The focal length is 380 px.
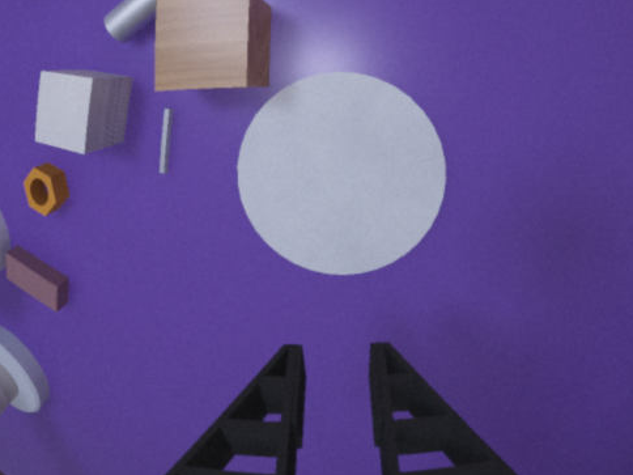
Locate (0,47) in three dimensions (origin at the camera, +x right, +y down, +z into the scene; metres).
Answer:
(-0.202, -0.117, 0.162)

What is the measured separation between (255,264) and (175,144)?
0.074 m

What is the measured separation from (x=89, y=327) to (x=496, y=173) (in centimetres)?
27.1

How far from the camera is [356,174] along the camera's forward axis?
171mm

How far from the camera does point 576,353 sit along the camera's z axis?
0.203 meters

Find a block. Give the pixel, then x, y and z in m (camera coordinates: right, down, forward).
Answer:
(81,109), at (-0.104, -0.055, 0.140)

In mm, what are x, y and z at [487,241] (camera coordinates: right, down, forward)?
(87, 2, 181)

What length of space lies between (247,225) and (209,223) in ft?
0.067

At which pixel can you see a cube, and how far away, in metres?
[212,39], 0.123 metres

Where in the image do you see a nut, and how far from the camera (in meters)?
[39,190], 0.190 meters

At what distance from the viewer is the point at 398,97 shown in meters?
0.156

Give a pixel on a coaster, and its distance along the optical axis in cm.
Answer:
(342, 173), 17.1 cm

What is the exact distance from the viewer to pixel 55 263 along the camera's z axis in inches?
8.45

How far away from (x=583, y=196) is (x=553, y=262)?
1.56 inches

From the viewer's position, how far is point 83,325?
0.232 meters

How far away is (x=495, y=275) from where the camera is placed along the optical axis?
187 millimetres

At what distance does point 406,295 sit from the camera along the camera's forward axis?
19.6 centimetres

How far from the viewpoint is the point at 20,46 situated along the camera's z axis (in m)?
0.162
